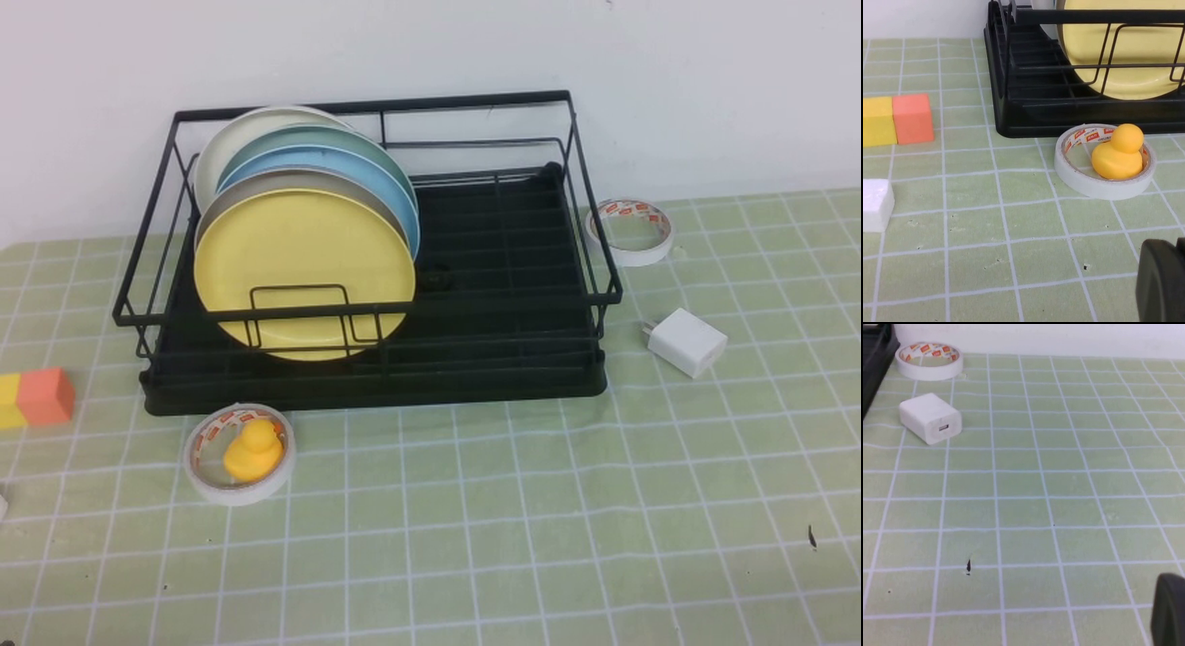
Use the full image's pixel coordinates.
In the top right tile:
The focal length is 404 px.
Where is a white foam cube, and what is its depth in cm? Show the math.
Location: (866, 204)
Endpoints: (865, 179), (865, 231)
Span in pixels = 231 - 179 = 52 px
Actual span: about 4.4 cm
Depth = focal length * actual span / span in pixels = 404 * 4.4 / 52 = 34.2 cm
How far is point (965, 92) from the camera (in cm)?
51.7
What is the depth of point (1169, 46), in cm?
46.4
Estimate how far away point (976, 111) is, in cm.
48.3
